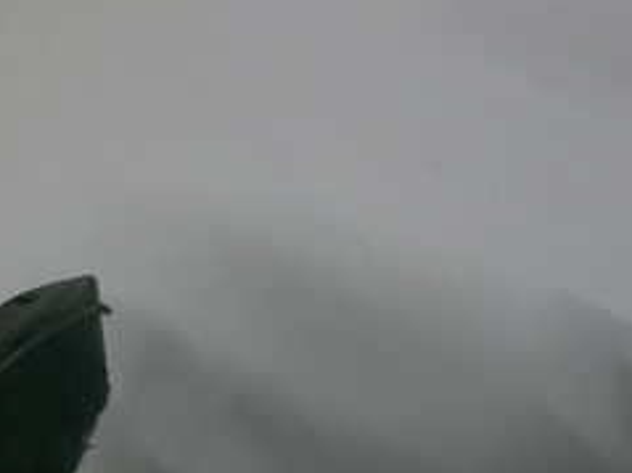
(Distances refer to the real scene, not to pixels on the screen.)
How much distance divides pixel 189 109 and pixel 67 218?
0.146 feet

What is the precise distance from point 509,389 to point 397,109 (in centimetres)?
8.2

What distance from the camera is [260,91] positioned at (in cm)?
16.4

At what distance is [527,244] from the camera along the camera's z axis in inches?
5.27

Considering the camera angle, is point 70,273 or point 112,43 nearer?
point 70,273

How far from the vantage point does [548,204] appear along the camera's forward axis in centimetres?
14.1

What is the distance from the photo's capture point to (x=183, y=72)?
0.169 m

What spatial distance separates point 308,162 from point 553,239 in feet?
0.206

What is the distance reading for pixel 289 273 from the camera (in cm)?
13.0

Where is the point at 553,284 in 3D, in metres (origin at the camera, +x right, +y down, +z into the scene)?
(0.054, 0.011, 0.128)

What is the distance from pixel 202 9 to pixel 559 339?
144mm

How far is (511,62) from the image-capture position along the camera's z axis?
171mm

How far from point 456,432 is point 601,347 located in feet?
0.123

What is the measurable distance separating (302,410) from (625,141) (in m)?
0.112

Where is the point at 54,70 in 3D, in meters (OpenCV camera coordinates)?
(-0.076, -0.048, 0.170)

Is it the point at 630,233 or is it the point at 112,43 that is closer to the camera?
the point at 630,233

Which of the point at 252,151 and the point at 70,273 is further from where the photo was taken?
the point at 252,151

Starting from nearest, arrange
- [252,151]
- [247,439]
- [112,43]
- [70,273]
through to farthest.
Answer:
1. [247,439]
2. [70,273]
3. [252,151]
4. [112,43]

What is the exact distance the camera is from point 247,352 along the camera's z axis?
0.389ft

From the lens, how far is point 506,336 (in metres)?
0.120

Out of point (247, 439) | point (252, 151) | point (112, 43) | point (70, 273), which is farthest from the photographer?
point (112, 43)

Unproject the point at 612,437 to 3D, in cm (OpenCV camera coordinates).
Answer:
(5.7, 3.9, 10.8)

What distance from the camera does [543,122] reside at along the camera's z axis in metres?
0.157
